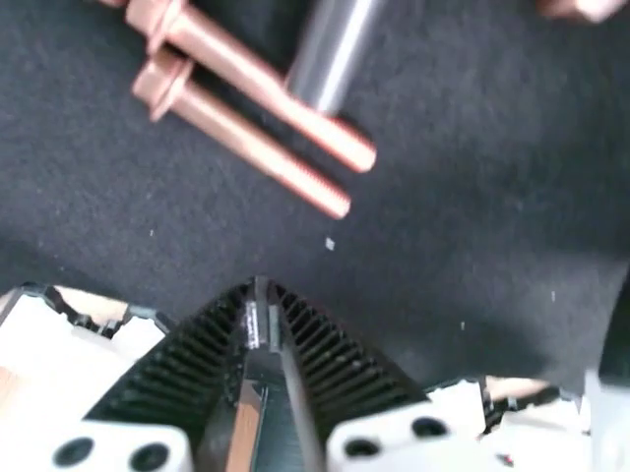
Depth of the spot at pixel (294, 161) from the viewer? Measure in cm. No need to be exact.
approximately 14 cm

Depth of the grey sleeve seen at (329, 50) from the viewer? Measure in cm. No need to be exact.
approximately 11 cm

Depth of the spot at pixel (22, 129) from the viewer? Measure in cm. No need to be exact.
approximately 16 cm

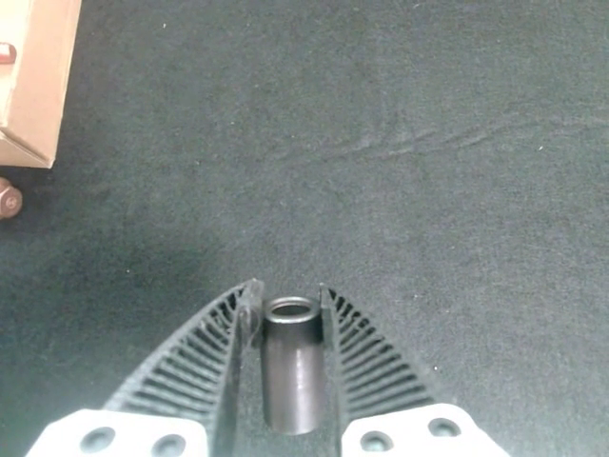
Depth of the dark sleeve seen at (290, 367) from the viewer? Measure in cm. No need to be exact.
approximately 13 cm

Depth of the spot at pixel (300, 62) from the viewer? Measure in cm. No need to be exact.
approximately 24 cm

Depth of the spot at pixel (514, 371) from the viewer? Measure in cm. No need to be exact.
approximately 20 cm

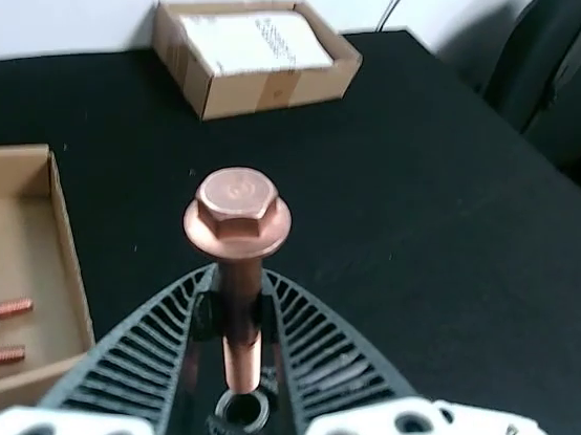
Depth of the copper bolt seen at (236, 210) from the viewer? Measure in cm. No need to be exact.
approximately 10 cm

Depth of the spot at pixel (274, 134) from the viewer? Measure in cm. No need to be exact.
approximately 51 cm

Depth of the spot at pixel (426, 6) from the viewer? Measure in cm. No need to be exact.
approximately 73 cm

